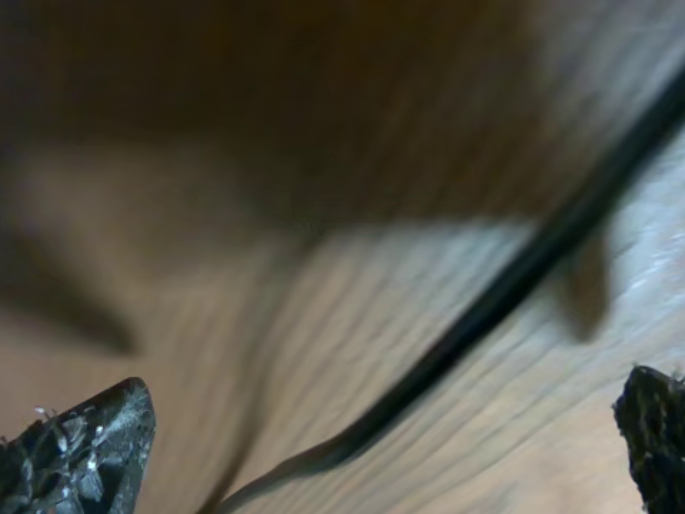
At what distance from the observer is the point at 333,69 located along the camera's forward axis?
0.068m

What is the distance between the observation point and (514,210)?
0.080m

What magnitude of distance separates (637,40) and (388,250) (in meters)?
0.051

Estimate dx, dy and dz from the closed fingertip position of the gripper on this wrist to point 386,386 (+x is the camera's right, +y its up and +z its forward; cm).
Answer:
(0.4, 0.3, 1.8)

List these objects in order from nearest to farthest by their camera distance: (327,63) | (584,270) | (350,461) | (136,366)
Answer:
(327,63)
(584,270)
(136,366)
(350,461)

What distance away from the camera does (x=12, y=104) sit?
2.93 inches

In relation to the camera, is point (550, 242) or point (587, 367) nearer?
point (550, 242)

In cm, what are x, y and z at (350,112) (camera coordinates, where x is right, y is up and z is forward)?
(0.1, 2.2, 7.1)

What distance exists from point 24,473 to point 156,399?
5.6cm

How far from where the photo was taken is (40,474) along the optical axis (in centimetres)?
6.7

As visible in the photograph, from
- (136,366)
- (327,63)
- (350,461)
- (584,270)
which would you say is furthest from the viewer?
(350,461)

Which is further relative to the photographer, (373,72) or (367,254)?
(367,254)

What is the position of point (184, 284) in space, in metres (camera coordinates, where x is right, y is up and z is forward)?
(-0.031, -0.006, 0.096)

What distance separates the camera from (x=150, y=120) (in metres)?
0.075

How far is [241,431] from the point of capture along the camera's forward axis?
12.8cm

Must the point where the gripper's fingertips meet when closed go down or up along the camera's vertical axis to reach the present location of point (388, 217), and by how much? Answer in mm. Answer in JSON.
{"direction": "up", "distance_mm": 41}

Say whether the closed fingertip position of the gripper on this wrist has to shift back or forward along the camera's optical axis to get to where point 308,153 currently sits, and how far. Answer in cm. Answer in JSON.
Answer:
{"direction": "back", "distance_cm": 1.9}

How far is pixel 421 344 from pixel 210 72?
2.70 inches

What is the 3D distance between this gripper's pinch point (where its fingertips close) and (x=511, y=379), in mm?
37

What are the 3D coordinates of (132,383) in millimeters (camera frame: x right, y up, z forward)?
(-41, -25, 94)

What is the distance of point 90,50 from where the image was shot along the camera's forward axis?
0.225ft

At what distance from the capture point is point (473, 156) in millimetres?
74

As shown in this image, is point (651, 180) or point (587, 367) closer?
point (651, 180)

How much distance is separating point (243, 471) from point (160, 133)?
0.107m

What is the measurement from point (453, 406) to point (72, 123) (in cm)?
10.1

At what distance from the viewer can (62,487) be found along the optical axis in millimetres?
72
